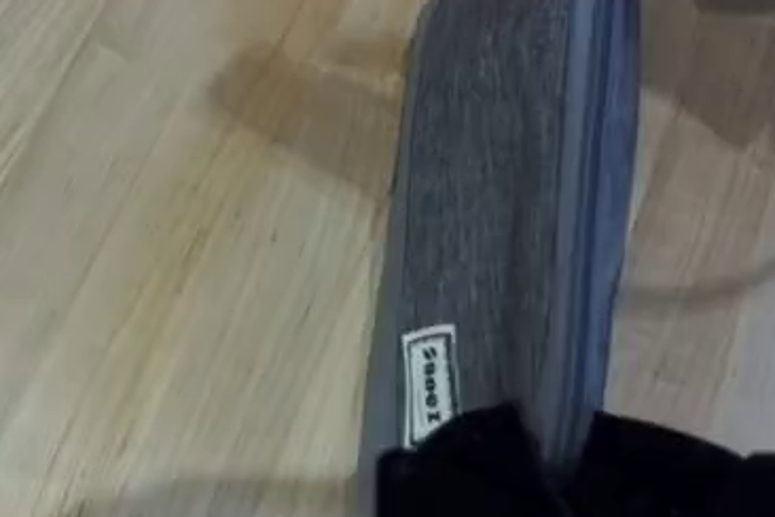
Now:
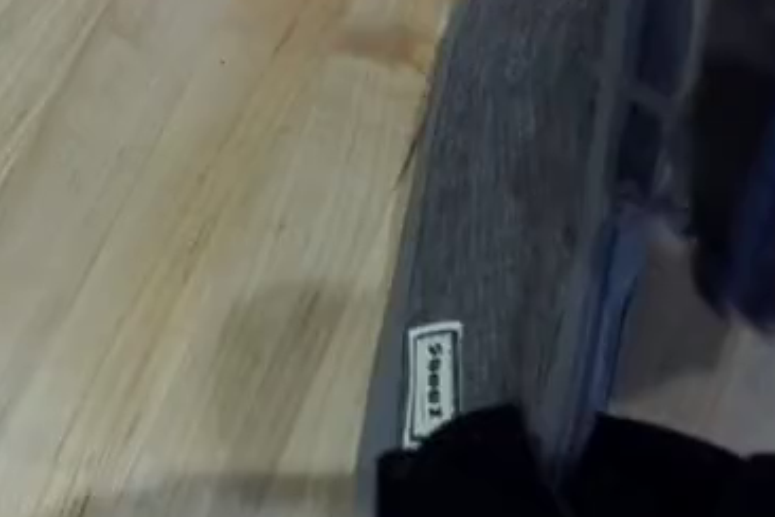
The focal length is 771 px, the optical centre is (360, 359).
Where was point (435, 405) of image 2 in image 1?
[432, 409]
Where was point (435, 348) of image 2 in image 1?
[429, 352]
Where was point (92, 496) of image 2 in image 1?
[87, 505]
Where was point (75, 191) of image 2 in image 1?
[68, 202]
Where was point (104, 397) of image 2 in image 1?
[99, 407]
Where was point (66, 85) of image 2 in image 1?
[58, 97]
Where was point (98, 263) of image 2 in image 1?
[92, 274]
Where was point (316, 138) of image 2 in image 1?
[308, 147]
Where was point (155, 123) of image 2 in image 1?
[148, 134]
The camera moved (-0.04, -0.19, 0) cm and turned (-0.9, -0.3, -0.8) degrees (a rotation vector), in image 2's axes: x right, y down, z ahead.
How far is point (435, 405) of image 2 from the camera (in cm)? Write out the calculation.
Match in image 1: (432, 409)
Lens distortion: small
With the camera's turn undone = (432, 409) rotated by (0.9, 0.3, 0.8) degrees = (435, 398)
Shift in y = 398 - 405 = -7 px, too small to triangulate
Estimated depth ≈ 21.3 cm
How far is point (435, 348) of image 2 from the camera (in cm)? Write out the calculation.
Match in image 1: (429, 352)
Lens distortion: small
With the camera's turn undone = (429, 352) rotated by (0.9, 0.3, 0.8) degrees = (433, 341)
Shift in y = 341 - 348 = -7 px, too small to triangulate
Estimated depth ≈ 21.8 cm
